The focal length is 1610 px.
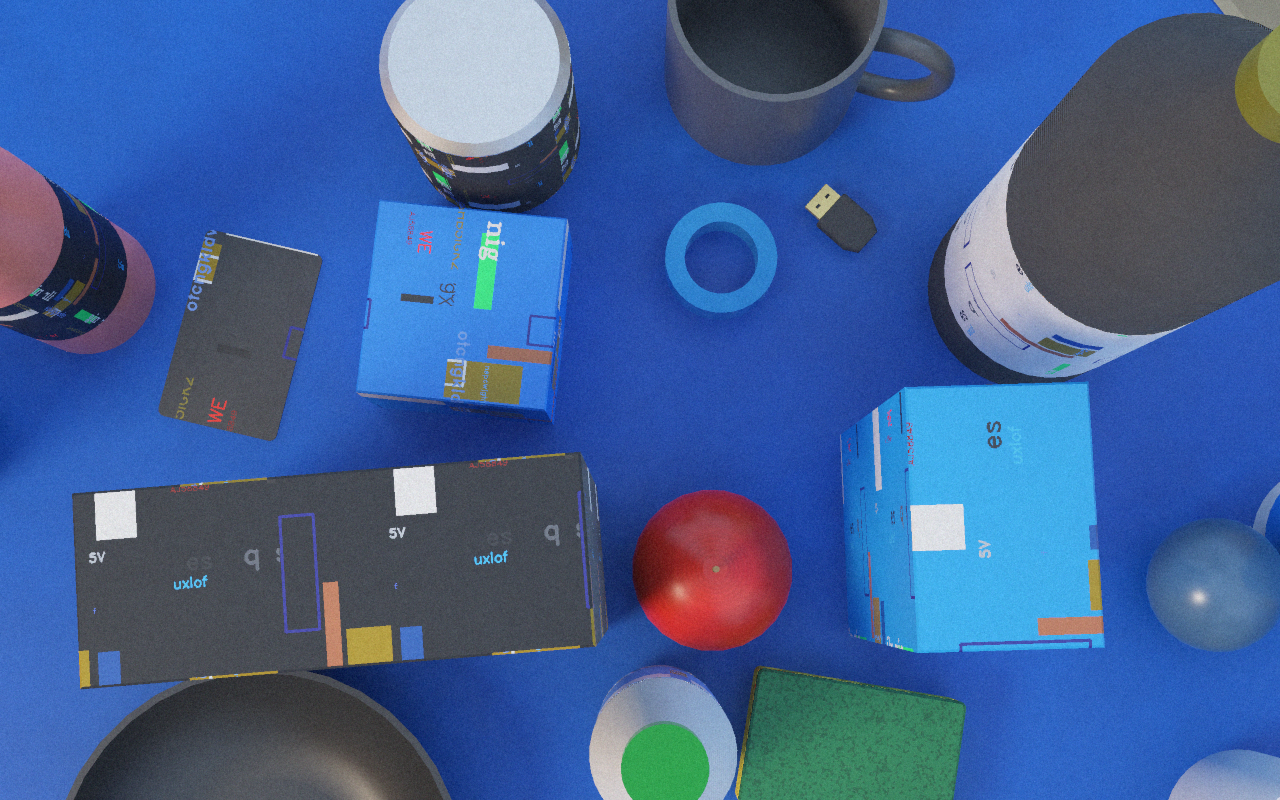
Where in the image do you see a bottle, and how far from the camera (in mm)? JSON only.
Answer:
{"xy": [662, 739], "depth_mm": 546}

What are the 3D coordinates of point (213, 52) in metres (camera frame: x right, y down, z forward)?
(-0.194, -0.158, 0.732)

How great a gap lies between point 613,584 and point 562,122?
202mm

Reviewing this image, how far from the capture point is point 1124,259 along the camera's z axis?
483mm

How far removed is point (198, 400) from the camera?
2.339 feet

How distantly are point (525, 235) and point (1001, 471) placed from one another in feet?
0.753

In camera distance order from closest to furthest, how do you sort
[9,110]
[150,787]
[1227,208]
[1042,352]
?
[1227,208], [1042,352], [150,787], [9,110]

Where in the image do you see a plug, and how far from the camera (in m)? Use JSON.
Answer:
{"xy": [842, 219], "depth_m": 0.715}

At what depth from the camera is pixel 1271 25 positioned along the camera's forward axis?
4.857ft

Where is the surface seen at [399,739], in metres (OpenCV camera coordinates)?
(-0.099, 0.140, 0.665)

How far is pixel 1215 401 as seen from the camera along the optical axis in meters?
0.713

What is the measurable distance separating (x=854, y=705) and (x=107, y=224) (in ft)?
1.214

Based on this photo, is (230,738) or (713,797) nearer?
(713,797)

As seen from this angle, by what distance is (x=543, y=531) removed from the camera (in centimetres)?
51.1

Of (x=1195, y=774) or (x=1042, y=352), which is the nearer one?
(x=1042, y=352)

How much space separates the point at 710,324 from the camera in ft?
2.354

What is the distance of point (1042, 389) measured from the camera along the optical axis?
0.536 metres

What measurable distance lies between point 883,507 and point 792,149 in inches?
7.45

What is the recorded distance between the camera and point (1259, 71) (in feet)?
1.345
